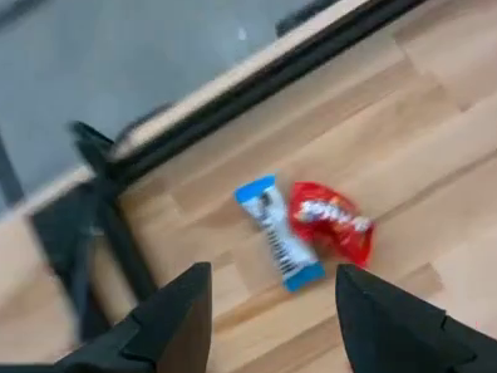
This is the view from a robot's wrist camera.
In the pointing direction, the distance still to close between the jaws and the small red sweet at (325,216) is 186 mm.
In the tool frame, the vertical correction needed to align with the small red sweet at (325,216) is 52 mm down.
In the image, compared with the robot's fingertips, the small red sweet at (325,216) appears higher.
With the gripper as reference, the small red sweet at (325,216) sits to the right.
